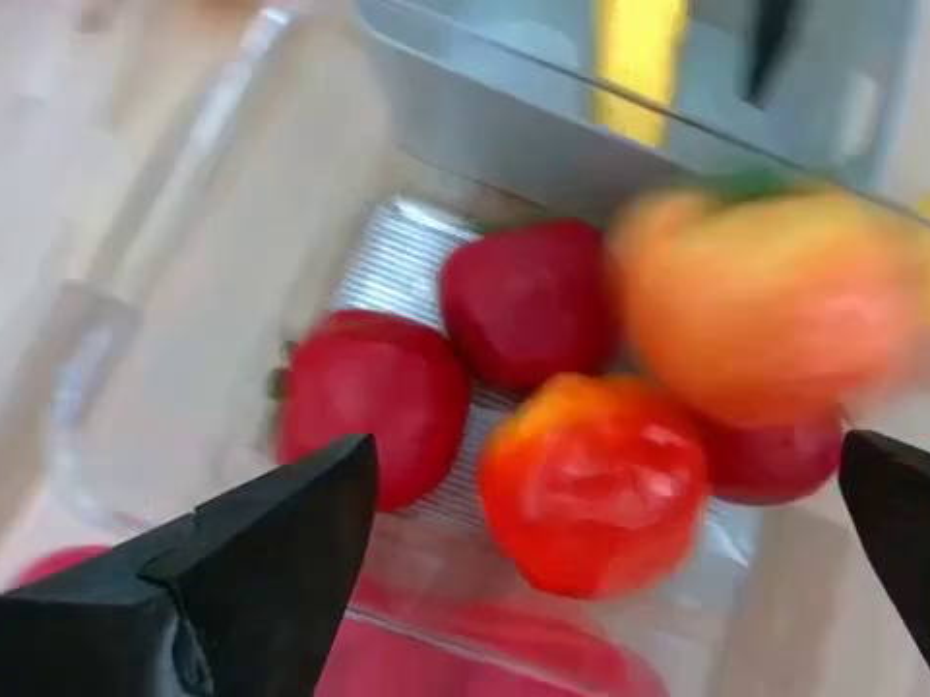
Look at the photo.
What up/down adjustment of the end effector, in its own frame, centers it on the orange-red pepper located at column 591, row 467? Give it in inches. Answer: down by 1.5
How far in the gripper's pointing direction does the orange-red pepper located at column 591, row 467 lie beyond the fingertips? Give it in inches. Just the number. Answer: 2.5
